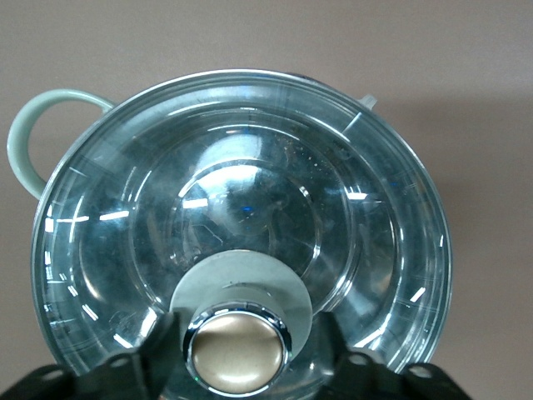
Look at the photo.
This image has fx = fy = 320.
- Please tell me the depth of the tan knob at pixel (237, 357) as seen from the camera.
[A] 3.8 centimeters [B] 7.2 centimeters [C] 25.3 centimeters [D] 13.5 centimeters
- D
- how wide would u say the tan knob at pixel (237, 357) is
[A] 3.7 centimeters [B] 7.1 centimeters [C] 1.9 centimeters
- A
